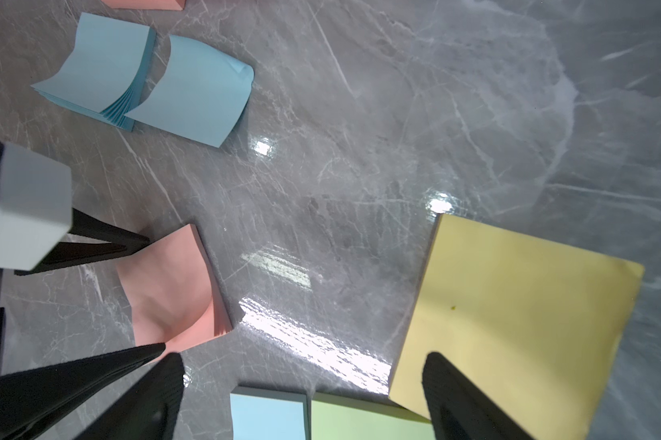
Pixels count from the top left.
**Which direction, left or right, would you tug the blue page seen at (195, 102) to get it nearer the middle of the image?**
Right

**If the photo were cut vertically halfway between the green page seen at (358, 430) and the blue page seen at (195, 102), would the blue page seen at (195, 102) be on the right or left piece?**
Left

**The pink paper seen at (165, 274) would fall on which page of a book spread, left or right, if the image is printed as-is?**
Left

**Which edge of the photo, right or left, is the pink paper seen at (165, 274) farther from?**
Right

